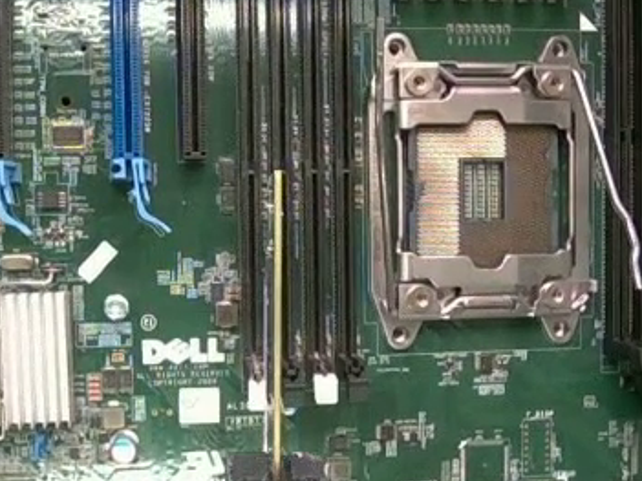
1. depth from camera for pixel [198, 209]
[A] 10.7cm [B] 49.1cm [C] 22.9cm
C
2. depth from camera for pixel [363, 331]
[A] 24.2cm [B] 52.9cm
A
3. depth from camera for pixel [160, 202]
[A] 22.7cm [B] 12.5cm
A
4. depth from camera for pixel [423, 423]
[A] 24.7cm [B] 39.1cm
A
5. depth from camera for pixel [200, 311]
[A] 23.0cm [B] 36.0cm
A
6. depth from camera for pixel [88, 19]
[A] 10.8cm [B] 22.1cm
B
